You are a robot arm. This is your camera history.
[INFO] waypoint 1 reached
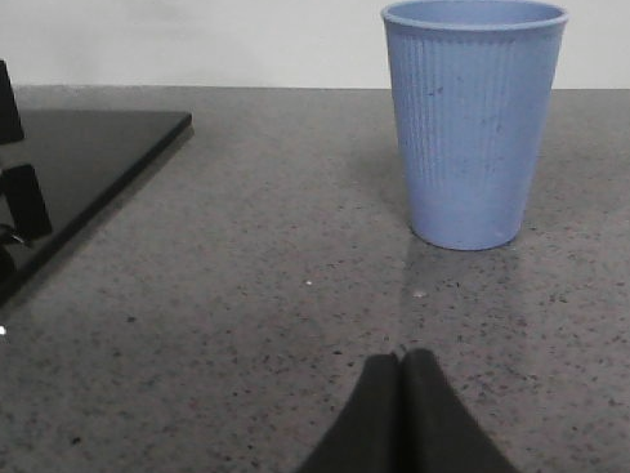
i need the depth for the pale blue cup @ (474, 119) The pale blue cup @ (474, 119) sits 26.8 cm from the camera.
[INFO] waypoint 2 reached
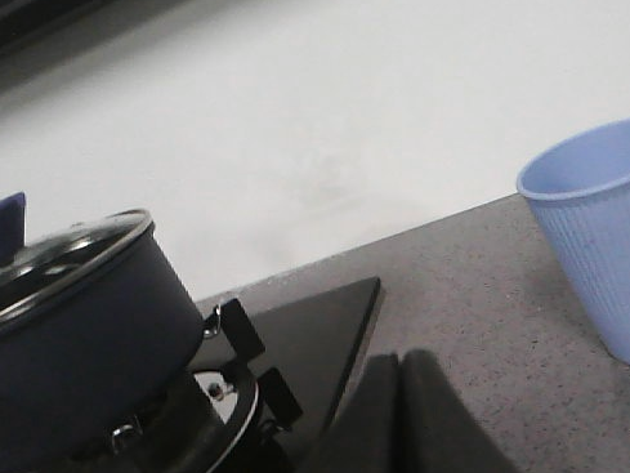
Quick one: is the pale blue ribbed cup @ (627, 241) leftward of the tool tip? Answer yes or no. no
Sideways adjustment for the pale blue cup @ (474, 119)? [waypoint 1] To be in line with the pale blue cup @ (474, 119), the fingertips should slide 2.8 cm to the right.
